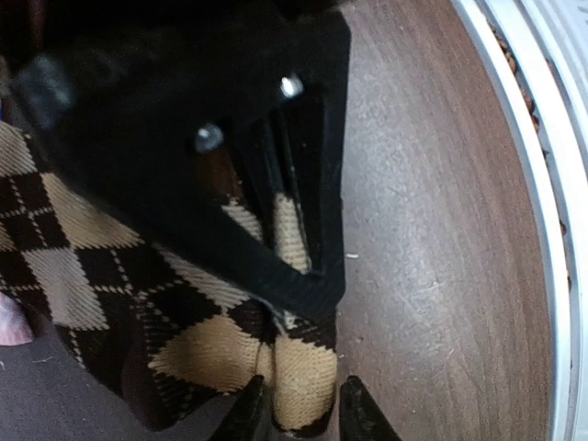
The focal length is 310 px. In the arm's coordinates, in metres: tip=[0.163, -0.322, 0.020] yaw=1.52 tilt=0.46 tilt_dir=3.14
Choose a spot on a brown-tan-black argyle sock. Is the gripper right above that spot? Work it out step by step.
Brown-tan-black argyle sock: at (185, 348)
Where the gripper would land: (305, 390)
Gap right in the picture ~ -0.040 m
Gap up in the picture ~ 0.013 m
Picture right, in the arm's axes = (cos(yaw), sin(yaw)) = (cos(1.52), sin(1.52)) = (0.051, 0.999)
Picture up, in the arm's axes = (-sin(yaw), cos(yaw)) = (-0.999, 0.051)
Move = gap right * picture right + gap up * picture up = -0.040 * (0.051, 0.999) + 0.013 * (-0.999, 0.051) = (-0.015, -0.039) m
Goal = tip + move = (0.163, -0.322) + (-0.015, -0.039) = (0.148, -0.361) m
Length of the move = sqrt((-0.015)**2 + (-0.039)**2) = 0.042 m
Lined up (within 0.02 m)? 0.042 >= 0.02, so no
